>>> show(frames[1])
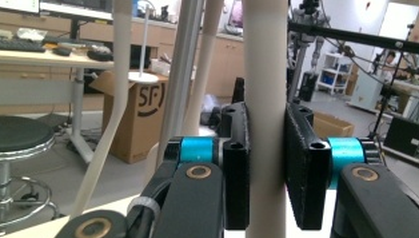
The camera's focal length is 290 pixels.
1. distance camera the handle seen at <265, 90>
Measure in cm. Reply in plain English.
In camera coordinates, the handle seen at <265, 90> has a depth of 8.7 centimetres.
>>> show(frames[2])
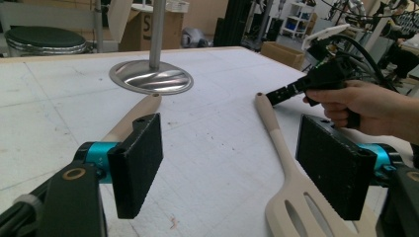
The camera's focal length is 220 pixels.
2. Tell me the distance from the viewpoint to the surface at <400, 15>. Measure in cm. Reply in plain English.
Measured from the camera, the surface at <400, 15> is 266.1 centimetres away.
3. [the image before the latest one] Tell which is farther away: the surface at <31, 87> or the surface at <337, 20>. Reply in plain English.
Of the surface at <31, 87> and the surface at <337, 20>, the one farther from the camera is the surface at <337, 20>.
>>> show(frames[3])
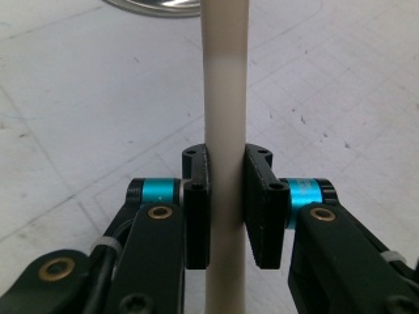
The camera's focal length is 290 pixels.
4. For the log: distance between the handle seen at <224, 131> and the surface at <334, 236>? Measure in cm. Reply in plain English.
The handle seen at <224, 131> and the surface at <334, 236> are 4.2 centimetres apart.
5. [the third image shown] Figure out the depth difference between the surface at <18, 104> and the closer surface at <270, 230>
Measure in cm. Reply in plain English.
Along the optical axis, the surface at <18, 104> is offset behind the surface at <270, 230> by 8.3 centimetres.
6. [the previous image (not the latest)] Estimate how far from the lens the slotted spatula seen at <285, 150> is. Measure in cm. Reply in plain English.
Seen from the camera, the slotted spatula seen at <285, 150> lies at a depth of 27.9 centimetres.
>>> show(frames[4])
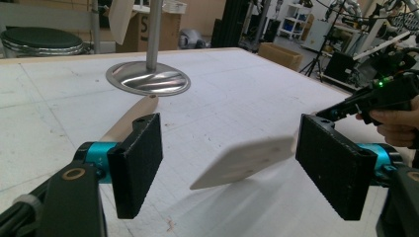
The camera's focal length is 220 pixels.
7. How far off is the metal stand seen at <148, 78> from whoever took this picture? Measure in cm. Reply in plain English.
Seen from the camera, the metal stand seen at <148, 78> lies at a depth of 36.8 centimetres.
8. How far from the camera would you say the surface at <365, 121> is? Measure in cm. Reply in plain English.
The estimated depth of the surface at <365, 121> from the camera is 33.6 centimetres.
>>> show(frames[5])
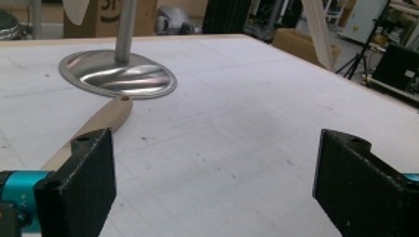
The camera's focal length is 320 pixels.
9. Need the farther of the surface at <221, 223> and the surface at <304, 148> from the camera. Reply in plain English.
Of the surface at <221, 223> and the surface at <304, 148>, the more distant from the viewpoint is the surface at <304, 148>.
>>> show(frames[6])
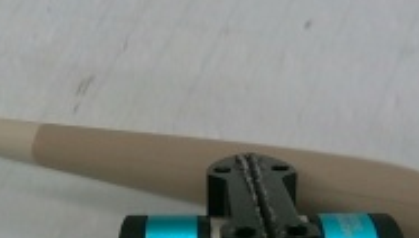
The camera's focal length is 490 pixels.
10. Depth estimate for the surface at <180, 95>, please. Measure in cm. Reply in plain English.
The distance between the lens and the surface at <180, 95> is 16.1 centimetres.
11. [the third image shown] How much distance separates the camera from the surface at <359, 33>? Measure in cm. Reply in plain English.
Relative to the camera, the surface at <359, 33> sits at a depth of 24.2 centimetres.
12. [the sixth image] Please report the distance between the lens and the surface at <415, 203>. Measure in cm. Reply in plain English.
The distance from the camera to the surface at <415, 203> is 9.3 centimetres.
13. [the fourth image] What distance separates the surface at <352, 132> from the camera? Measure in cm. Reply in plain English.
From where the picture was taken, the surface at <352, 132> is about 39.1 centimetres away.
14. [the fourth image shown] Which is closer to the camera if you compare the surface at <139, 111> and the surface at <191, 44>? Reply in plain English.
Of the two, the surface at <139, 111> and the surface at <191, 44>, the one nearest the camera is the surface at <139, 111>.
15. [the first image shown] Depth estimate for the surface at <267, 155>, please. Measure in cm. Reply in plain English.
The estimated depth of the surface at <267, 155> from the camera is 8.7 centimetres.
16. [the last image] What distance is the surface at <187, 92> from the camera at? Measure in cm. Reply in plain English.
The camera is separated from the surface at <187, 92> by 16.0 centimetres.
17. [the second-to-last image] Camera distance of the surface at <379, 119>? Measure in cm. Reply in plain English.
The surface at <379, 119> appears at a camera distance of 51.3 centimetres.
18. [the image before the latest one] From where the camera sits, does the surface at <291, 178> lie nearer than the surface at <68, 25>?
Yes.
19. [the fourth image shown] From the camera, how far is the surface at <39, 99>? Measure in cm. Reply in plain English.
In camera coordinates, the surface at <39, 99> has a depth of 27.1 centimetres.
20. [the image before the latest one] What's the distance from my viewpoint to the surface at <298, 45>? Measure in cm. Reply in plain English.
From where the picture was taken, the surface at <298, 45> is about 222.6 centimetres away.
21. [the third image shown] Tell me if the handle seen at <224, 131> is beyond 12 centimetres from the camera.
No.
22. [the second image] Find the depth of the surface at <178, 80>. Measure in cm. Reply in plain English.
The camera sees the surface at <178, 80> at a depth of 38.8 centimetres.
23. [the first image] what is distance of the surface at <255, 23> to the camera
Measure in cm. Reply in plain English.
The camera is separated from the surface at <255, 23> by 9.1 centimetres.
